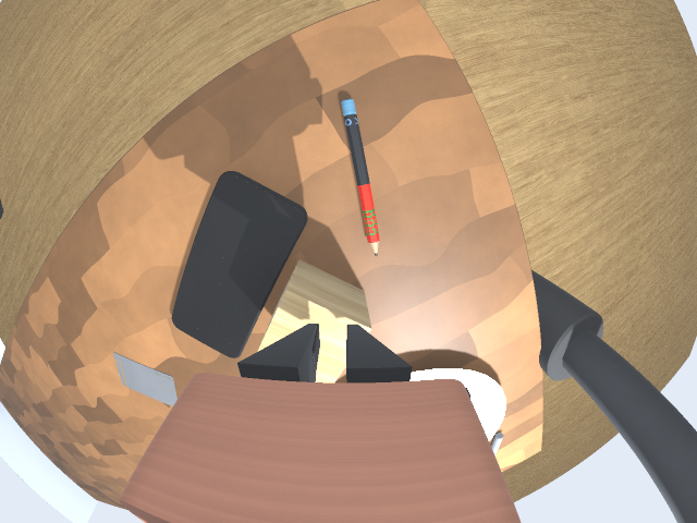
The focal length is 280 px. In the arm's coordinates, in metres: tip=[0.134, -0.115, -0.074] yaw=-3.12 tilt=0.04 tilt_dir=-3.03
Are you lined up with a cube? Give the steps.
Cube: pixel (322, 307)
Going straight down, the gripper lands at: (333, 324)
Error right in the picture ≈ -0.006 m
Error up in the picture ≈ 0.010 m
Picture right, in the arm's axes = (cos(yaw), sin(yaw)) = (cos(-3.12), sin(-3.12)) = (-1.000, -0.022)
Picture up, in the arm's axes = (-sin(yaw), cos(yaw)) = (0.022, -1.000)
Move = error right * picture right + error up * picture up = -0.006 * (-1.000, -0.022) + 0.010 * (0.022, -1.000) = (0.006, -0.010) m
Target = tip + move = (0.134, -0.115) + (0.006, -0.010) = (0.140, -0.125) m
Length of the move = sqrt(0.006^2 + (-0.010)^2) = 0.012 m
Lined up (within 0.02 m)? 0.012 < 0.02, so yes
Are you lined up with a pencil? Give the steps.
Pencil: pixel (361, 173)
Going straight down, the gripper lands at: (333, 324)
Error right in the picture ≈ 0.019 m
Error up in the picture ≈ 0.081 m
Picture right, in the arm's axes = (cos(yaw), sin(yaw)) = (cos(-3.12), sin(-3.12)) = (-1.000, -0.022)
Picture up, in the arm's axes = (-sin(yaw), cos(yaw)) = (0.022, -1.000)
Move = error right * picture right + error up * picture up = 0.019 * (-1.000, -0.022) + 0.081 * (0.022, -1.000) = (-0.017, -0.081) m
Target = tip + move = (0.134, -0.115) + (-0.017, -0.081) = (0.117, -0.196) m
Length of the move = sqrt((-0.017)^2 + (-0.081)^2) = 0.083 m
Lined up (within 0.02 m)? 0.083 >= 0.02, so no
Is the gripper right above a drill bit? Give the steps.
Drill bit: pixel (497, 441)
Going straight down, the gripper lands at: (333, 324)
Error right in the picture ≈ 0.201 m
Error up in the picture ≈ -0.230 m
Picture right, in the arm's axes = (cos(yaw), sin(yaw)) = (cos(-3.12), sin(-3.12)) = (-1.000, -0.022)
Picture up, in the arm's axes = (-sin(yaw), cos(yaw)) = (0.022, -1.000)
Move = error right * picture right + error up * picture up = 0.201 * (-1.000, -0.022) + (-0.230) * (0.022, -1.000) = (-0.206, 0.226) m
Target = tip + move = (0.134, -0.115) + (-0.206, 0.226) = (-0.072, 0.111) m
Length of the move = sqrt((-0.206)^2 + 0.226^2) = 0.306 m
Lined up (within 0.02 m)? 0.306 >= 0.02, so no
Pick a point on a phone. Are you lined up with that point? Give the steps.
Phone: pixel (235, 262)
Going straight down, the gripper lands at: (333, 324)
Error right in the picture ≈ -0.071 m
Error up in the picture ≈ 0.023 m
Picture right, in the arm's axes = (cos(yaw), sin(yaw)) = (cos(-3.12), sin(-3.12)) = (-1.000, -0.022)
Picture up, in the arm's axes = (-sin(yaw), cos(yaw)) = (0.022, -1.000)
Move = error right * picture right + error up * picture up = -0.071 * (-1.000, -0.022) + 0.023 * (0.022, -1.000) = (0.072, -0.021) m
Target = tip + move = (0.134, -0.115) + (0.072, -0.021) = (0.206, -0.136) m
Length of the move = sqrt(0.072^2 + (-0.021)^2) = 0.075 m
Lined up (within 0.02 m)? 0.075 >= 0.02, so no
